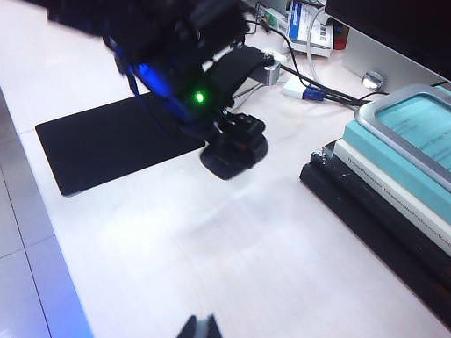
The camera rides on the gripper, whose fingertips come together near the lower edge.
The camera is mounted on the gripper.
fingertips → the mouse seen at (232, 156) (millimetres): 349
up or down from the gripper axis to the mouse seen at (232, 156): down
